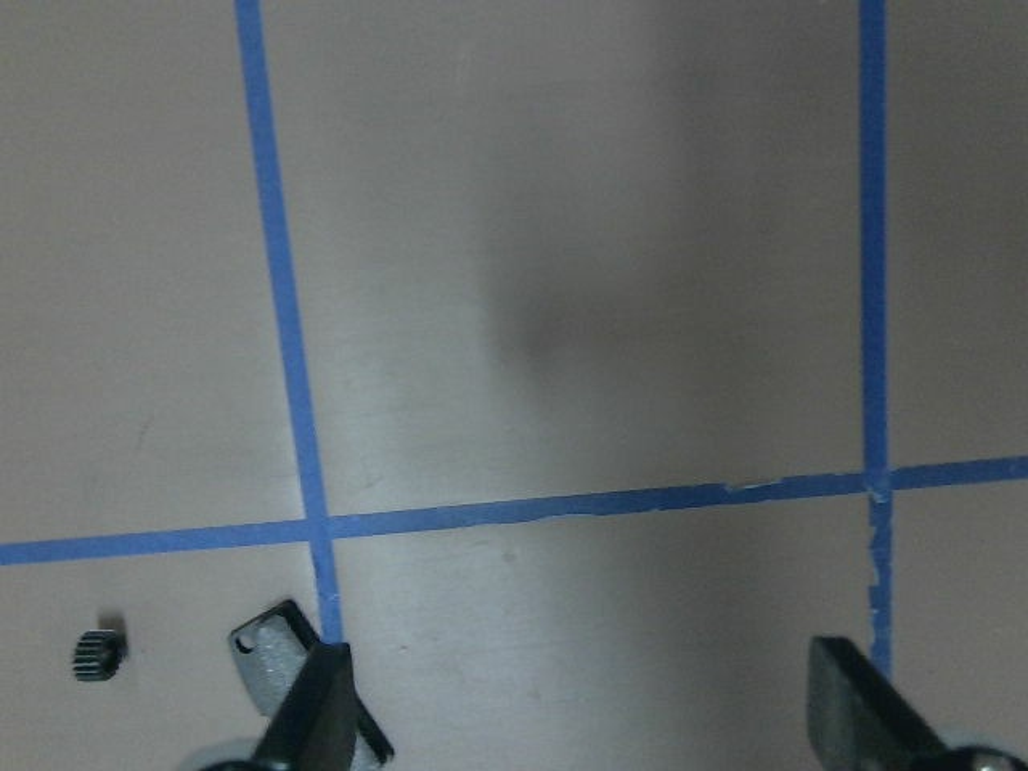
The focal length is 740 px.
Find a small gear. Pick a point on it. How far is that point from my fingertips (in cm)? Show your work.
Where the fingertips would meet: pixel (576, 655), depth ≈ 16.0 cm
Small gear: pixel (101, 646), depth ≈ 33.2 cm
Ahead = object depth - fingertip depth = 33.2 - 16.0 = 17.2 cm
Right of the fingertips ≈ -19.8 cm
Down from the fingertips ≈ 5.8 cm
Straight-line distance = √(ahead² + right² + down²) = √(17.2² + (-19.8)² + 5.8²) = 26.9 cm
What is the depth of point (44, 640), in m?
0.339
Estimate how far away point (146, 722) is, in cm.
34.4
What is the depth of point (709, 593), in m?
0.326
